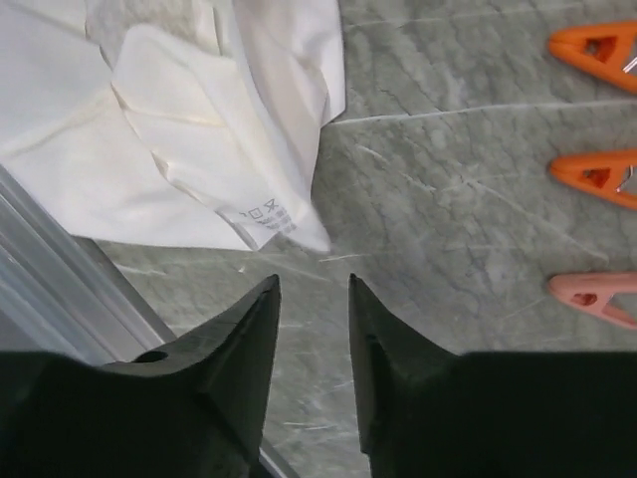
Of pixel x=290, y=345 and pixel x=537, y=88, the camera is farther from pixel x=290, y=345.
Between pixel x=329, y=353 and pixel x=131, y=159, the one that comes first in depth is pixel x=131, y=159.
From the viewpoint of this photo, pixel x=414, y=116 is 7.3 inches away.
